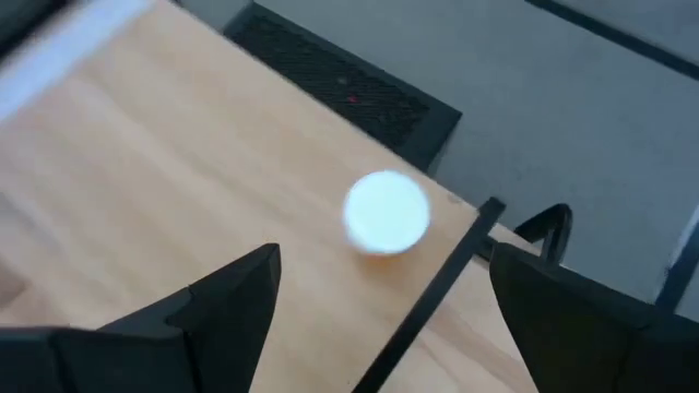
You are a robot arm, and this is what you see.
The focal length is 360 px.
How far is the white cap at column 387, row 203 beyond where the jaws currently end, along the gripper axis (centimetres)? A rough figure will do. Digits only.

8

